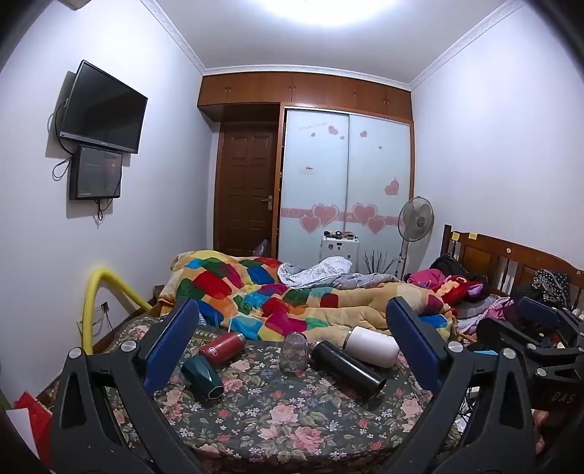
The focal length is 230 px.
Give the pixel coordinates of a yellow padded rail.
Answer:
[89, 304]

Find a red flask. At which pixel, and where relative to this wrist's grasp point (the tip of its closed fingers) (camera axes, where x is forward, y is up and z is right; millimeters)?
(222, 348), offset (348, -241, -169)

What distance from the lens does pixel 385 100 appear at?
84.42 inches

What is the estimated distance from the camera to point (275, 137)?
112.40 inches

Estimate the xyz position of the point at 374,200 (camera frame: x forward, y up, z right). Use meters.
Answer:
(2.352, 0.384, 0.905)

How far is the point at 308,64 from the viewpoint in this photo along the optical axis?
6.554ft

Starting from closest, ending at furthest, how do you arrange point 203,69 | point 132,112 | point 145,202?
point 132,112, point 145,202, point 203,69

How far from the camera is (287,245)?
8.071 ft

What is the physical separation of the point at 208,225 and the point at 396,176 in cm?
255.5

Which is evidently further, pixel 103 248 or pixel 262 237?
pixel 262 237

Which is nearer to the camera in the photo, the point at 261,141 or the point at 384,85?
the point at 384,85

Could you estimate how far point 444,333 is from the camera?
70.9cm

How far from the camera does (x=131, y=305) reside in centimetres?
132.7

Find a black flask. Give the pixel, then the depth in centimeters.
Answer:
(347, 368), 42.1 centimeters

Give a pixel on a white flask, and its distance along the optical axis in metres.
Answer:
[372, 345], 0.477 metres

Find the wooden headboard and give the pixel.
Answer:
(503,259)

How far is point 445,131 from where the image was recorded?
5.125ft

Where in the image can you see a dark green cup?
[202, 377]

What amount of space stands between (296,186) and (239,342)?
202.5 cm

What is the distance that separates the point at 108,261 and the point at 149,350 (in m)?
1.570

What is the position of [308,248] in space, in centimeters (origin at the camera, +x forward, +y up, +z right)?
(245.5, -15.1, 18.1)

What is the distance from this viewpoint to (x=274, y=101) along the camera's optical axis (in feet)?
7.153

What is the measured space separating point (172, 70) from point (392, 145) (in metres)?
2.460
